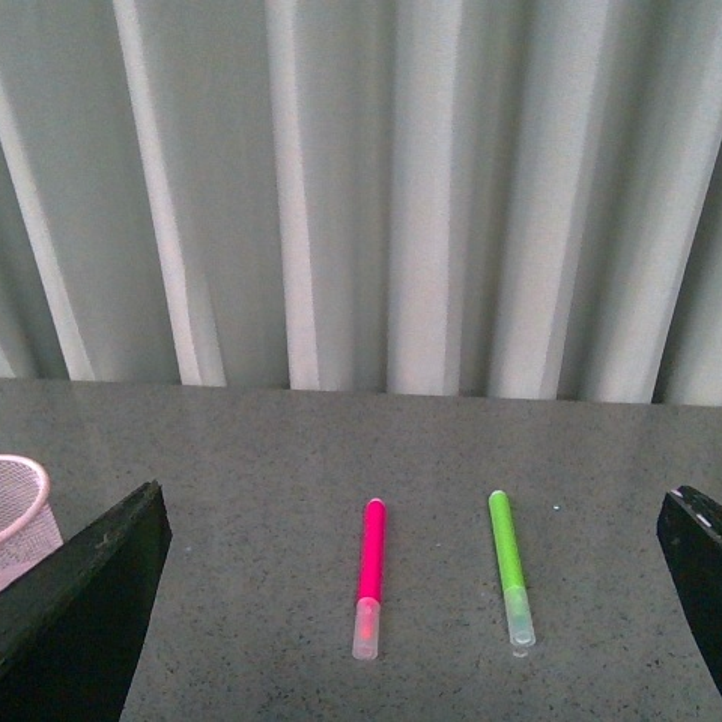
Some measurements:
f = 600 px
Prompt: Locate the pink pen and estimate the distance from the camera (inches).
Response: column 369, row 575, 16 inches

